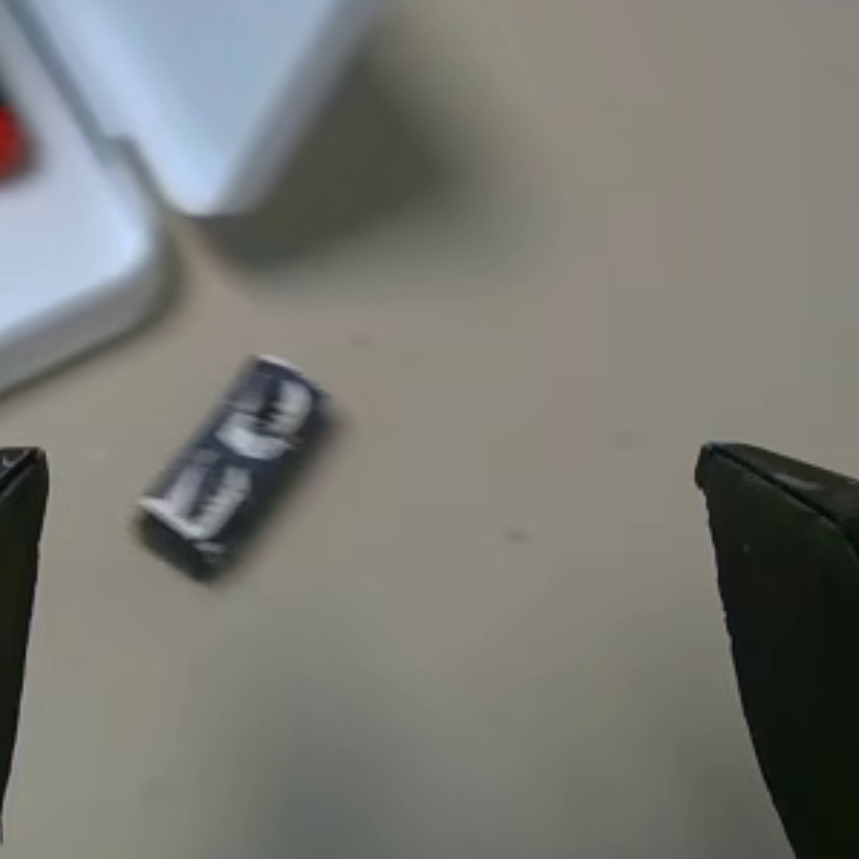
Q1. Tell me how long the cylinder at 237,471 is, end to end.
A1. 43 mm

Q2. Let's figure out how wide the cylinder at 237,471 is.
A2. 20 mm

